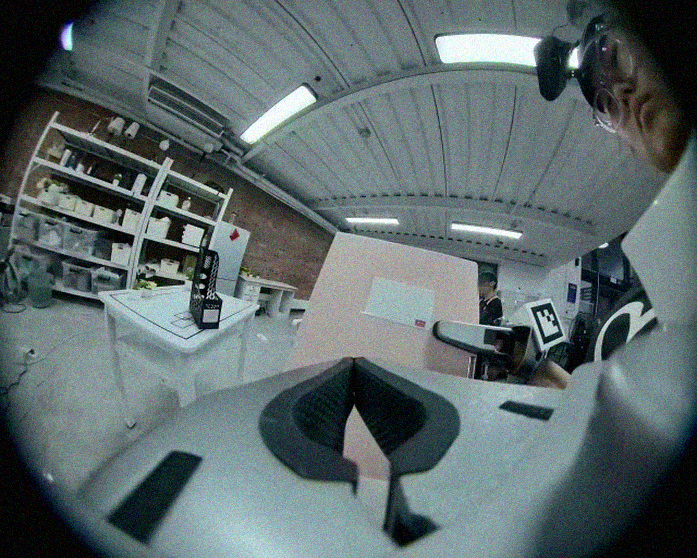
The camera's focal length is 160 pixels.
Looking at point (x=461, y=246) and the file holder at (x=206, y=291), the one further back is point (x=461, y=246).
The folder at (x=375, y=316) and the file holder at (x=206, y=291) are 0.9 meters apart.
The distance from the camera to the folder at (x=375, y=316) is 0.2 meters.
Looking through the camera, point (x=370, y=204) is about 3.1 meters away.
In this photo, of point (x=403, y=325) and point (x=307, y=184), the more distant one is point (x=307, y=184).
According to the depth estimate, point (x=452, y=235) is 3.8 meters from the camera.
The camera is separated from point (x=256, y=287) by 2.9 meters.
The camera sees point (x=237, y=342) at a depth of 1.9 meters.
